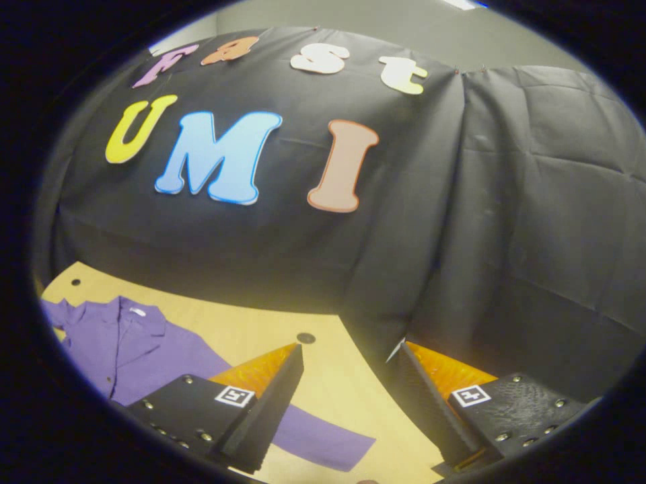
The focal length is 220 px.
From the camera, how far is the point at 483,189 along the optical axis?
548 millimetres

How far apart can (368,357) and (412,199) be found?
751 millimetres

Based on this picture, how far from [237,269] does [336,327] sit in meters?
0.39

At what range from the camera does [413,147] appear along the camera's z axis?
698 millimetres

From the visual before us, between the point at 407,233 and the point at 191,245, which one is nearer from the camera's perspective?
the point at 191,245

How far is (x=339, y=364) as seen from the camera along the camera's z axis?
478 millimetres

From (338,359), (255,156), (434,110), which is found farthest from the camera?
(434,110)

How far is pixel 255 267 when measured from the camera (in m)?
0.68

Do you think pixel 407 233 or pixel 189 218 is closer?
pixel 189 218

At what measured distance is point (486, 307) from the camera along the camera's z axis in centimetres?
45.4

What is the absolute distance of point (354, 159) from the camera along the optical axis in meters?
0.66

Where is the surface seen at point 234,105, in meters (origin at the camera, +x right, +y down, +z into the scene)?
(-0.313, -0.503, 0.530)

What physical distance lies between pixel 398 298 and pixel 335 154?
2.032 feet

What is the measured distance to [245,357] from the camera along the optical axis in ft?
1.43

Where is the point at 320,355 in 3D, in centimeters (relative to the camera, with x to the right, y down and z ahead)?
(-1.7, 34.5, 50.5)

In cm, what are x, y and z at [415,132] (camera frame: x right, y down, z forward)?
(34.3, -49.8, 68.7)

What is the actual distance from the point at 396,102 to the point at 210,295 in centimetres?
105.3

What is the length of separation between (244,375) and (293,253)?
0.61 metres

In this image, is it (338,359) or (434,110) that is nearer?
(338,359)

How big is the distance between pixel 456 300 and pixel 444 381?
0.61 meters

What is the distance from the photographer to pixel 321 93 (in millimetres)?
571

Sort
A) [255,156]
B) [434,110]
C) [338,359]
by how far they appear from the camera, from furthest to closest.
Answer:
[434,110]
[255,156]
[338,359]

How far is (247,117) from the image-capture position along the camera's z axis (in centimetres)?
54.1
